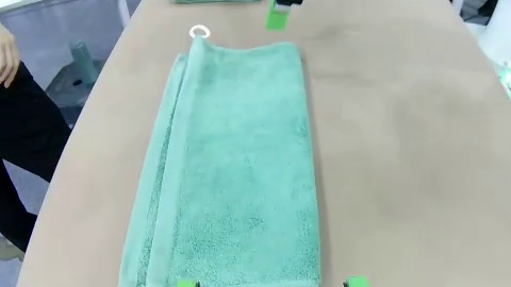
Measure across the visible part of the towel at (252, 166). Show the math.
Real size ≈ 18.5 cm
Edge pixels: (143, 165), (313, 168)
Size in pixels = sqrt((313 - 143)^2 + (168 - 165)^2) = 170 px
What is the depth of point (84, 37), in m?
2.217
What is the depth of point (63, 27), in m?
2.342
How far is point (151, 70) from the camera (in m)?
0.511
